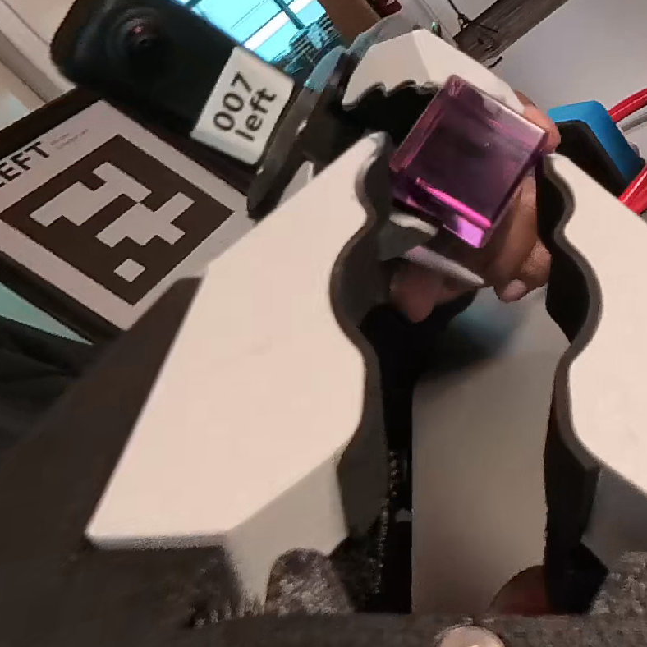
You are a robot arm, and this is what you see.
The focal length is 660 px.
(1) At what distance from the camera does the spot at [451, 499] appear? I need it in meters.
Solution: 0.262
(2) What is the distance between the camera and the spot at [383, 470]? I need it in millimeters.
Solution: 84
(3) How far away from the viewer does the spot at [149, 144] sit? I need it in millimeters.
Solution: 765
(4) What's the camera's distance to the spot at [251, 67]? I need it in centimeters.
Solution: 26.3
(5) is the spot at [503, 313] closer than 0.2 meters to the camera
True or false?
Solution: False.
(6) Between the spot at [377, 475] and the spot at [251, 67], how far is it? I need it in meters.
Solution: 0.219
